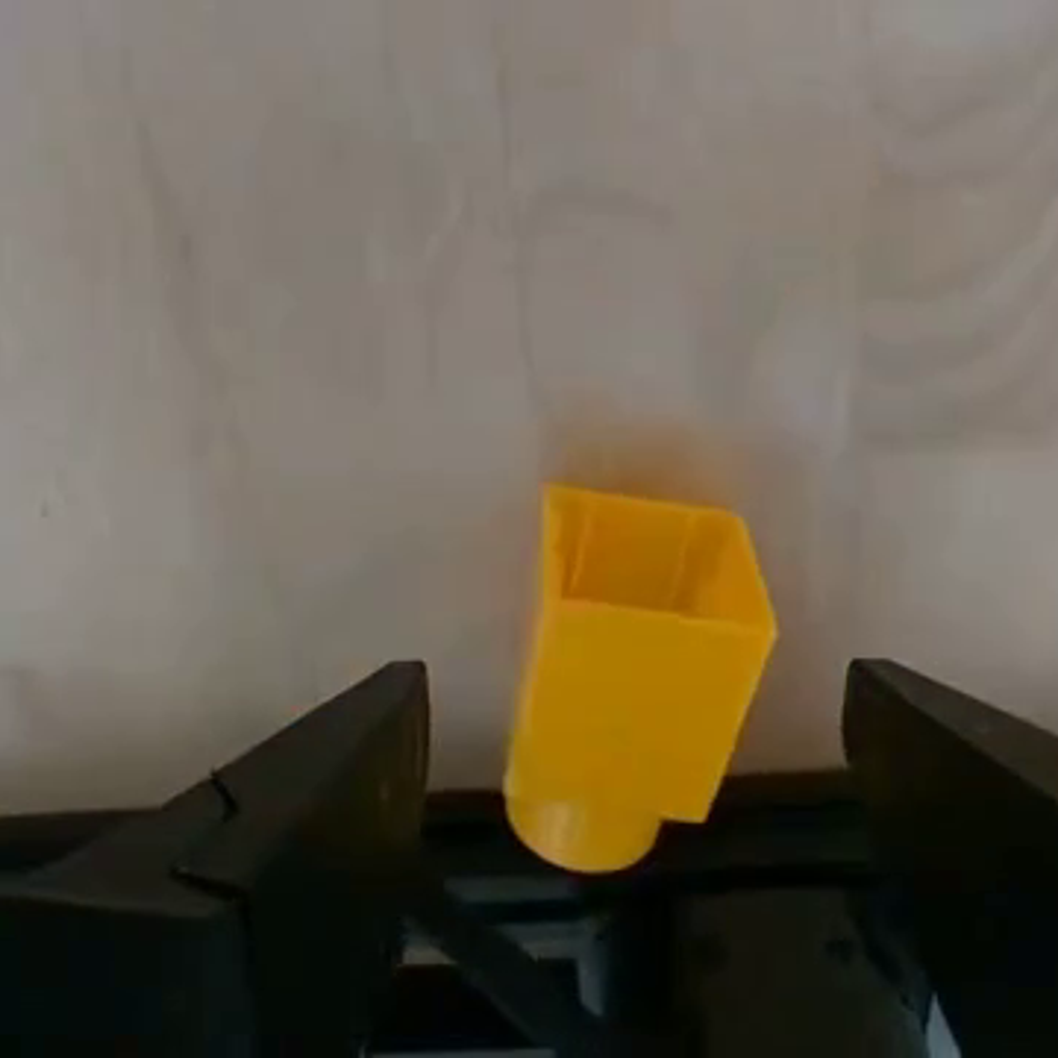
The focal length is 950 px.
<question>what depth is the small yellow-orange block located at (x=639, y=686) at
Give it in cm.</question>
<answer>11.8 cm</answer>
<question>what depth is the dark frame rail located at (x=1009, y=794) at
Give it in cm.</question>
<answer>7.3 cm</answer>
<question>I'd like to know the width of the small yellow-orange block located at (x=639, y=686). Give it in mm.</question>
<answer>29 mm</answer>
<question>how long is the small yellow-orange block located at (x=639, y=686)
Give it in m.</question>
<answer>0.052 m</answer>
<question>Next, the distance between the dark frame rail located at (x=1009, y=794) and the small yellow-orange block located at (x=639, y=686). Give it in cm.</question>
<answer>5.1 cm</answer>
